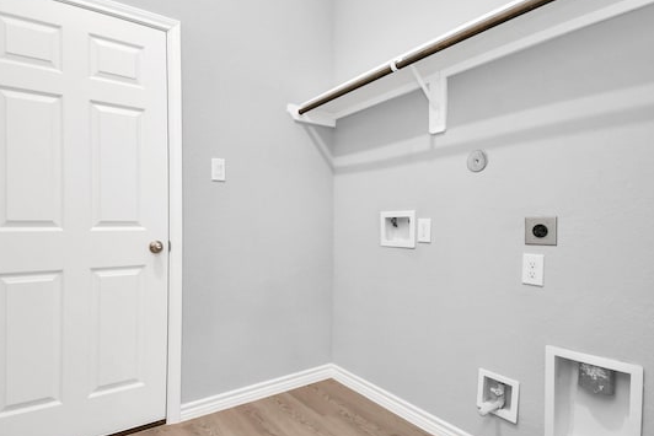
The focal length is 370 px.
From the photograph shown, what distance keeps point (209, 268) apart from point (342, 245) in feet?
2.66

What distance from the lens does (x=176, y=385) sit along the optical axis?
67.9 inches

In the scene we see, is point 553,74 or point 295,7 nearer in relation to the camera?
point 553,74

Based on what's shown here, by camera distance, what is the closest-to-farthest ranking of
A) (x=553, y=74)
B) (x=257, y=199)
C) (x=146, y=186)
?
(x=553, y=74), (x=146, y=186), (x=257, y=199)

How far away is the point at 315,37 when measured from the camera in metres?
2.25

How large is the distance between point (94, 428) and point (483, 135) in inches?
81.8

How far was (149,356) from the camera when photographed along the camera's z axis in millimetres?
1664

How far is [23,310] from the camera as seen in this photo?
1.39 m

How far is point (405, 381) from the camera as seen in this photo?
6.05 feet

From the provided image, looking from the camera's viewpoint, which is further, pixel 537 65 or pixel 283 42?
pixel 283 42

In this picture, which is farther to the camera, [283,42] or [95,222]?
[283,42]

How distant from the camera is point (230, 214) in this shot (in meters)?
1.92

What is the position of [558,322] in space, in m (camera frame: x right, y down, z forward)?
(0.80, 0.37, 1.31)

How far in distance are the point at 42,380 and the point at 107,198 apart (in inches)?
31.0

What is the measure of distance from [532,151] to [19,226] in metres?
2.00

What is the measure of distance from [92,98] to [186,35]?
1.84 feet

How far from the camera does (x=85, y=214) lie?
152cm

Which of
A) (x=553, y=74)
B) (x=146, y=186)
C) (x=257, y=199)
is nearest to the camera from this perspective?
(x=553, y=74)

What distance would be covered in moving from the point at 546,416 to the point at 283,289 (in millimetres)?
1327

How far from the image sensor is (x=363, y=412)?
73.6 inches

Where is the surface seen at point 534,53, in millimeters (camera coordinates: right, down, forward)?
(749, -598, 1383)

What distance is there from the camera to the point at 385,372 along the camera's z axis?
1948 millimetres

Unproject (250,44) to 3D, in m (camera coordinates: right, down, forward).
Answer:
(-0.42, -0.94, 1.98)
